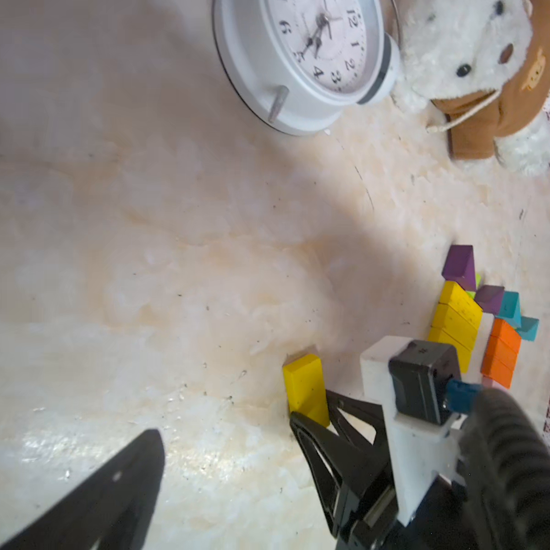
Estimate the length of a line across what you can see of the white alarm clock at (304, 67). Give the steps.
True size: about 12.7 cm
Edge pixels: (224, 67), (398, 67)
Size in the image = 398 - 224 = 174 px
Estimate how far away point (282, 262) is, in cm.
24.7
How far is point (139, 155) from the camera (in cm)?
18.2
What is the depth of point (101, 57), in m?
0.168
